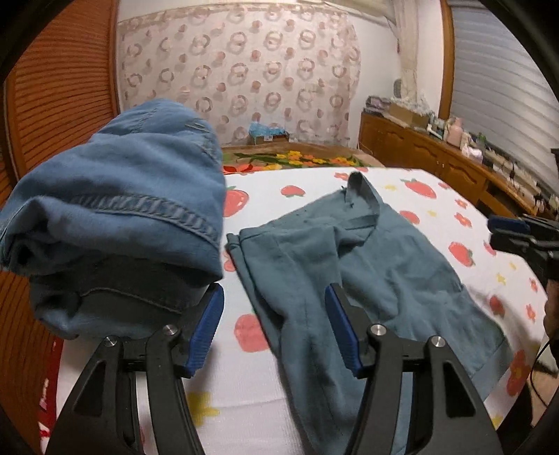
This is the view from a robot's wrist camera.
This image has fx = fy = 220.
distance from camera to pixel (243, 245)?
20.7 cm
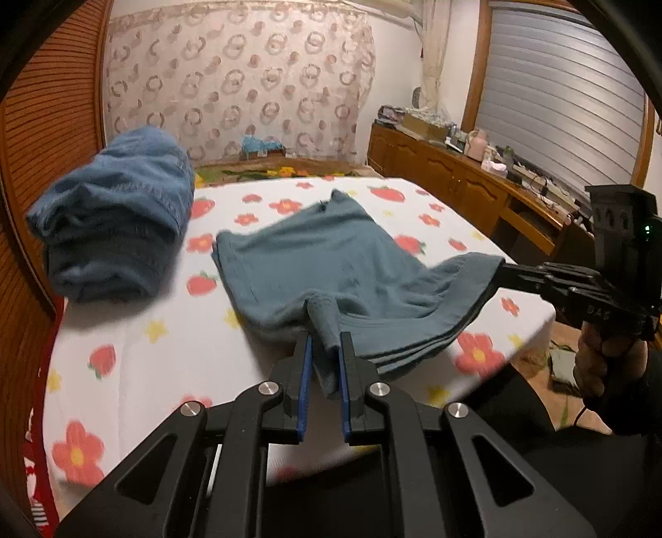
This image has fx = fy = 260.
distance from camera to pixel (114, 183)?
15.6 cm
